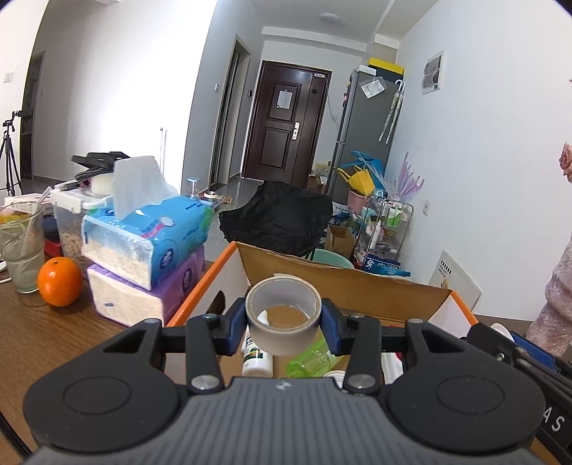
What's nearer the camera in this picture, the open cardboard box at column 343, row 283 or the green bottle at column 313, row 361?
The green bottle, I think.
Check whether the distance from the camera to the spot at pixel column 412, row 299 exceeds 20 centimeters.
yes
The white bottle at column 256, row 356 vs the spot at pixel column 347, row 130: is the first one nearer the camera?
yes
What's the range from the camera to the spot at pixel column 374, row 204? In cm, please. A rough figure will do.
Its depth is about 189 centimeters.
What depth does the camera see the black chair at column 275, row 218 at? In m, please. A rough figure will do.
Looks like 1.55 meters.
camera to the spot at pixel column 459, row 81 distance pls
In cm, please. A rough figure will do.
The spot at pixel column 459, row 81 sits about 118 centimeters away.
